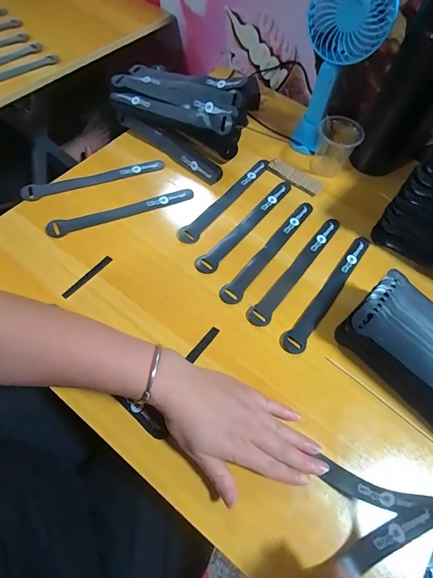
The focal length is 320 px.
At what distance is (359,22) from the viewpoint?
43.6cm

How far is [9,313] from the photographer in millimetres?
254

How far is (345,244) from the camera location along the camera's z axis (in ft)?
1.490

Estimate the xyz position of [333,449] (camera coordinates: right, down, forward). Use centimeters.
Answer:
(11.5, 15.8, 32.1)

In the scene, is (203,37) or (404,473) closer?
(404,473)

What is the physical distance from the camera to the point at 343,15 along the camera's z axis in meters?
0.437

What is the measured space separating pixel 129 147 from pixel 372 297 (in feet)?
1.366

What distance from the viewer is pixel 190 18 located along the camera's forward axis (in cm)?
71.8

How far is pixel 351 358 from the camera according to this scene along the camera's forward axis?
374 millimetres

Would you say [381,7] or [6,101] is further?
[6,101]

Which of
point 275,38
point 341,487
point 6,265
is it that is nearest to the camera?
point 341,487

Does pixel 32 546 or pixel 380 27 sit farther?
pixel 380 27

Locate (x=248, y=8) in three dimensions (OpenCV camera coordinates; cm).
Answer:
(6.0, -53.2, 61.6)

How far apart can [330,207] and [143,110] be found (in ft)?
1.060

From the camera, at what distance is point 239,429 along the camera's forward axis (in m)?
0.295

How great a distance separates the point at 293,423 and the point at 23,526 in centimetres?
24.8

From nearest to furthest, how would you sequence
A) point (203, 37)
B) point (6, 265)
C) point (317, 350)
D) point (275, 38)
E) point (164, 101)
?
point (317, 350)
point (6, 265)
point (164, 101)
point (275, 38)
point (203, 37)

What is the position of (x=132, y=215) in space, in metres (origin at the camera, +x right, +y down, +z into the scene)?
(-0.117, -0.102, 0.452)

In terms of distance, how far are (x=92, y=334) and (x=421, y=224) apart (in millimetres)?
414

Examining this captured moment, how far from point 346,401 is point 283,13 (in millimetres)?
673

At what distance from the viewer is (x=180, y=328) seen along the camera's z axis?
375 mm

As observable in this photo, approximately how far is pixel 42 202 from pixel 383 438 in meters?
0.513

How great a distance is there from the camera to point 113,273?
15.95 inches
